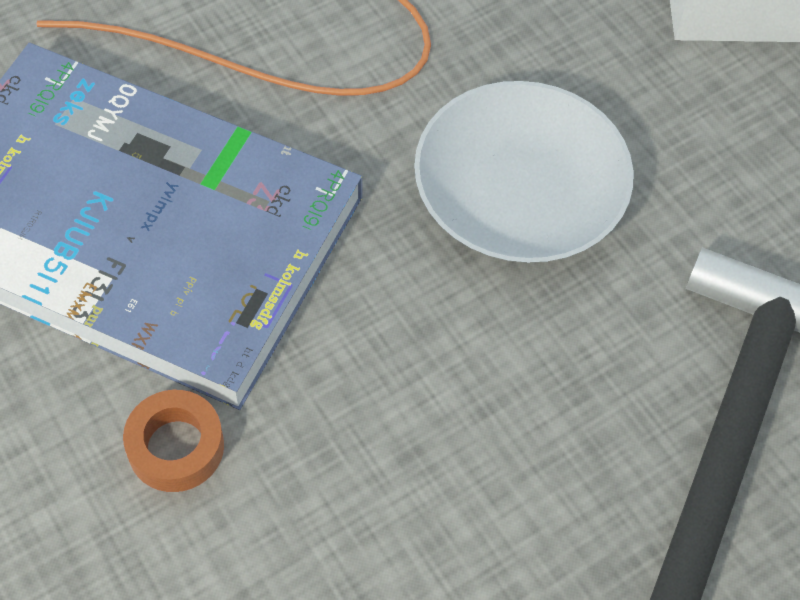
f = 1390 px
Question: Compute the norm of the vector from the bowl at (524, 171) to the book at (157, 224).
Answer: Just about 23.3 cm.

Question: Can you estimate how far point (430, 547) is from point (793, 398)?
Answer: It comes to 23.3 cm.

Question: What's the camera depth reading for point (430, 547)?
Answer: I'd estimate 76.6 cm.

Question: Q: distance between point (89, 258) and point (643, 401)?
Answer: approx 33.5 cm

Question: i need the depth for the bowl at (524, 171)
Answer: About 88.5 cm from the camera.

